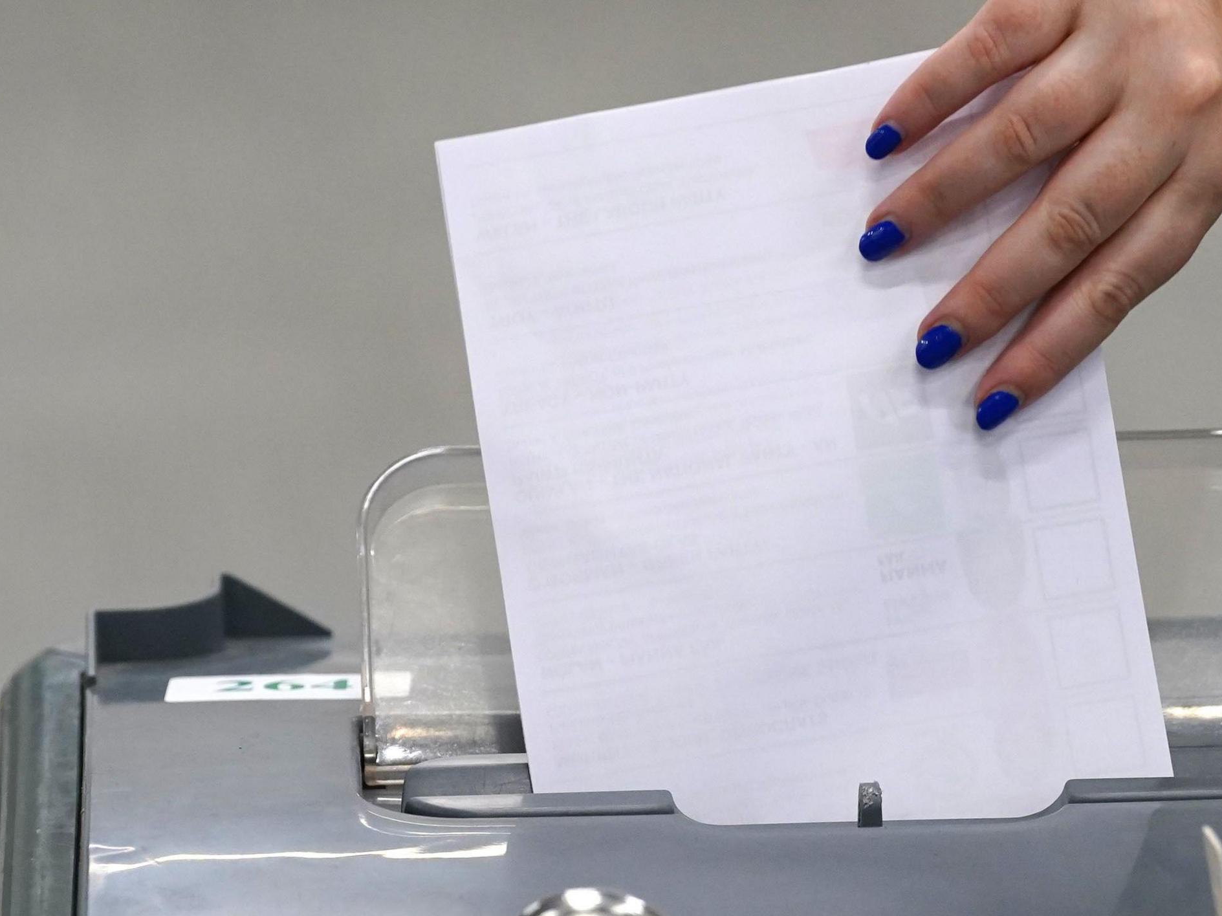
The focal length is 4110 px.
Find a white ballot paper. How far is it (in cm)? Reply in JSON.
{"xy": [780, 473], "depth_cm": 107.7}
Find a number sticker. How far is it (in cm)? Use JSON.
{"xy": [278, 687], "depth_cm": 114.6}
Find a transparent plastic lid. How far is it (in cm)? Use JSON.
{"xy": [1185, 556], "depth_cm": 115.1}
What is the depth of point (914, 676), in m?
1.083
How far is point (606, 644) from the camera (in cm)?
107.8
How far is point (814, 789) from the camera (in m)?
1.078
